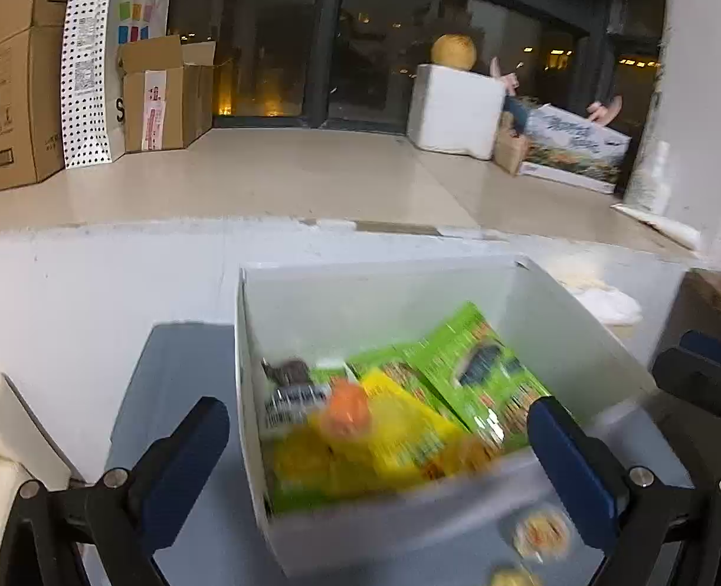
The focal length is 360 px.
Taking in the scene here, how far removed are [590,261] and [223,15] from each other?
891 mm

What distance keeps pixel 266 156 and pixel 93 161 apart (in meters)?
0.328

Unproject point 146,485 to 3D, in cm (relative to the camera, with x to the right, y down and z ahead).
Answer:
(-5.0, 4.4, 6.4)

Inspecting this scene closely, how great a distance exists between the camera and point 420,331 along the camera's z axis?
360mm

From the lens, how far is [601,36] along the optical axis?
637 mm

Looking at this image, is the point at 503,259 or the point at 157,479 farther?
the point at 503,259

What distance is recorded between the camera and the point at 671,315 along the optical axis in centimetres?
52.5

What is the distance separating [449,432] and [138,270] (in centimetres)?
34.7

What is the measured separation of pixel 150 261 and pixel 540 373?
0.426 meters

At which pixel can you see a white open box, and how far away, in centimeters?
(376, 298), 32.8 centimeters

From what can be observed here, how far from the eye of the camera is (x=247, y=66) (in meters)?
0.695

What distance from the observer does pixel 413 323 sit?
35.3cm

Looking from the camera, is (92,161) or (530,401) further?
(92,161)

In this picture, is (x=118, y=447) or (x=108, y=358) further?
(x=108, y=358)

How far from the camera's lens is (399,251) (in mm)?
373

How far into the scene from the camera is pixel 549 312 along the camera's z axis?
32.7cm

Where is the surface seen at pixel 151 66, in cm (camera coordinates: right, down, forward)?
(-36.3, -38.5, 45.5)

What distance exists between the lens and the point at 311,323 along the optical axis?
324 mm
